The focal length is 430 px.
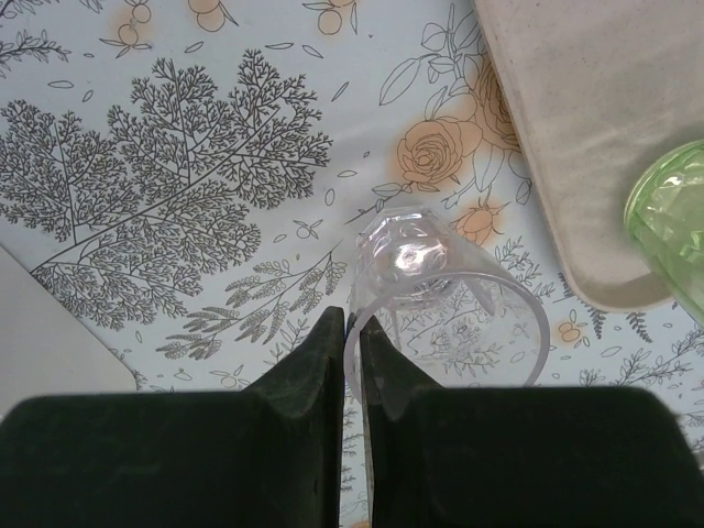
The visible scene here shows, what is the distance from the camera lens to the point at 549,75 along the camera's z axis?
0.516ft

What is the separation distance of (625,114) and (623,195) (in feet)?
0.111

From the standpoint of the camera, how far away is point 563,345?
224 mm

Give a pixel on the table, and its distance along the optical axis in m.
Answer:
(165, 165), 0.175 m

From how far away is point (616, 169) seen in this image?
0.574 ft

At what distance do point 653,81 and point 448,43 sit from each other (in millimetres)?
79

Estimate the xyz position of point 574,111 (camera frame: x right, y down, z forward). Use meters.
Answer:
(0.087, -0.059, 0.164)

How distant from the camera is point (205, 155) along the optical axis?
0.173m

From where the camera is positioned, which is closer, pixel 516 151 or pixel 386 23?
pixel 386 23

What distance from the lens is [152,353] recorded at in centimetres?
22.2

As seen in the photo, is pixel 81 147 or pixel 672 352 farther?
pixel 672 352

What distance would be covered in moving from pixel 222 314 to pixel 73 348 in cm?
7.0

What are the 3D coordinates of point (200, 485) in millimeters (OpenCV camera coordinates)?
(-10, 15, 30)

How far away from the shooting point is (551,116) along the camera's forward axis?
0.538ft

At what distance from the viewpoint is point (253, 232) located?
7.48 inches

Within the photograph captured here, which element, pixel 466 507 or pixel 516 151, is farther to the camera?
pixel 516 151

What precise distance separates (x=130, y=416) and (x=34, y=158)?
0.186m

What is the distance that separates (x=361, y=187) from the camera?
0.593ft
